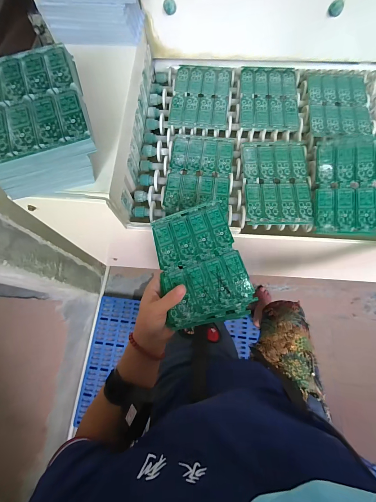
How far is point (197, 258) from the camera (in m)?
0.37
